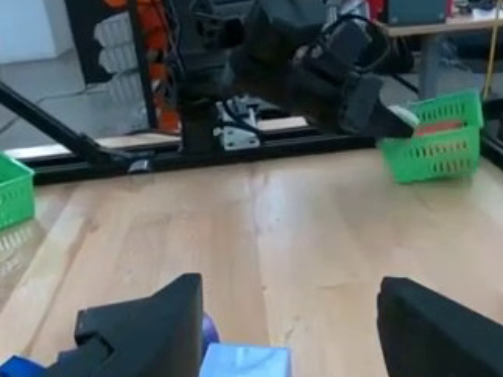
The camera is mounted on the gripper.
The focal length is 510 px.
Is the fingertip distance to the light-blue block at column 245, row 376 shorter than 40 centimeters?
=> yes
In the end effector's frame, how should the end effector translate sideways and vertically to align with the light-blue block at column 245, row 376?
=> left: 0.8 centimeters, down: 15.0 centimeters
